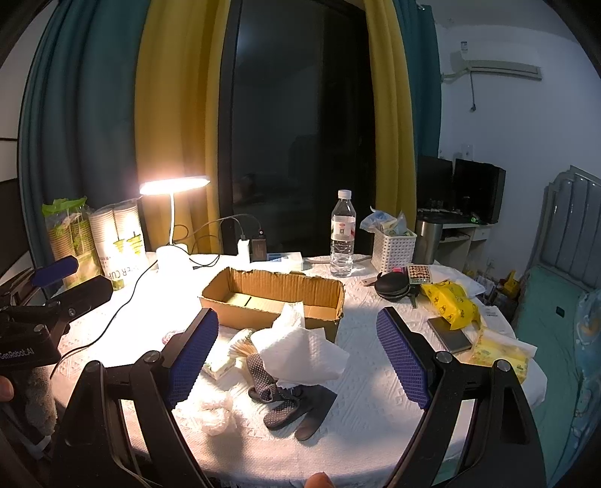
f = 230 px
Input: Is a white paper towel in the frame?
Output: yes
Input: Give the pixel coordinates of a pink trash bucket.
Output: not visible
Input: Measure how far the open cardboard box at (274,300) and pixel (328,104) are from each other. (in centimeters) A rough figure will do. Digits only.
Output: 98
